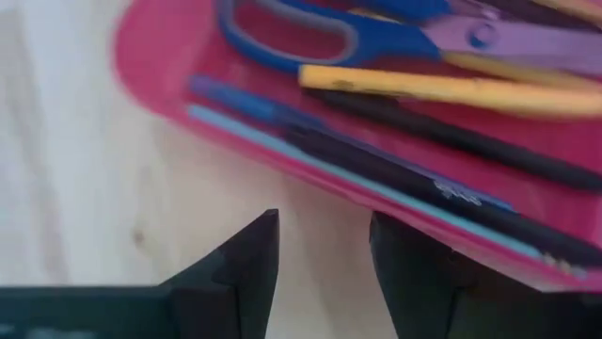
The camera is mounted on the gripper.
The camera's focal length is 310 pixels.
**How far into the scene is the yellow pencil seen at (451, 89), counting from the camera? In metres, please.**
0.116 metres

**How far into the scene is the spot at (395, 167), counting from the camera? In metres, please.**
0.111 metres

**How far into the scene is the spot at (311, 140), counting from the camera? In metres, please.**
0.115 metres

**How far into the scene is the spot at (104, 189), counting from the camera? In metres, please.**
0.133 metres

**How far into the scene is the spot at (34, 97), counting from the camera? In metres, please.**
0.142 metres

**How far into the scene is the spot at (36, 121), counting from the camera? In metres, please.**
0.140 metres

